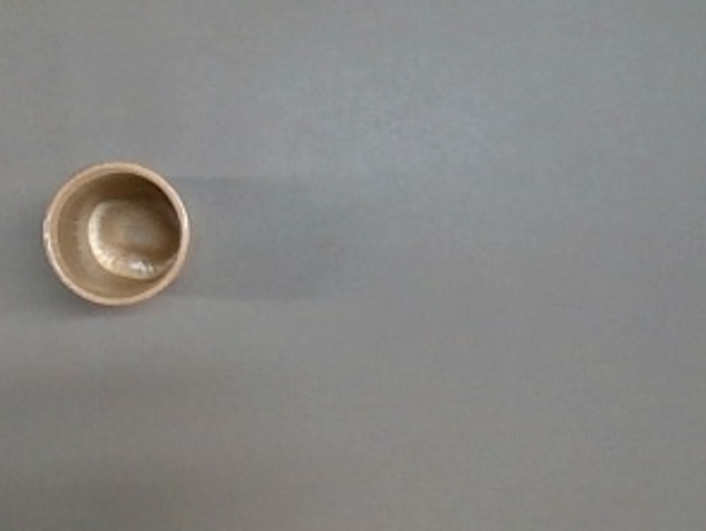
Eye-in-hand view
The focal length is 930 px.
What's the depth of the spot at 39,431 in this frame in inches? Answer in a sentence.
The distance between the lens and the spot at 39,431 is 24.9 inches.
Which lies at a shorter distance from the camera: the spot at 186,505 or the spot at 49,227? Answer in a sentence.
The nearer to the camera, of the spot at 186,505 and the spot at 49,227, is the spot at 49,227.
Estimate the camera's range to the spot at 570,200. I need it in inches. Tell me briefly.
The scene depth at the spot at 570,200 is 26.2 inches.
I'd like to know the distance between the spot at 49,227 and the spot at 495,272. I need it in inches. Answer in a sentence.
The Euclidean distance from the spot at 49,227 to the spot at 495,272 measures 12.3 inches.
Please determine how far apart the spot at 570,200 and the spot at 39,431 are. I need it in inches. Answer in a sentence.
A straight line from the spot at 570,200 to the spot at 39,431 would be 15.9 inches long.
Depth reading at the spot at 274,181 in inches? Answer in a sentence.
The camera sees the spot at 274,181 at a depth of 25.3 inches.
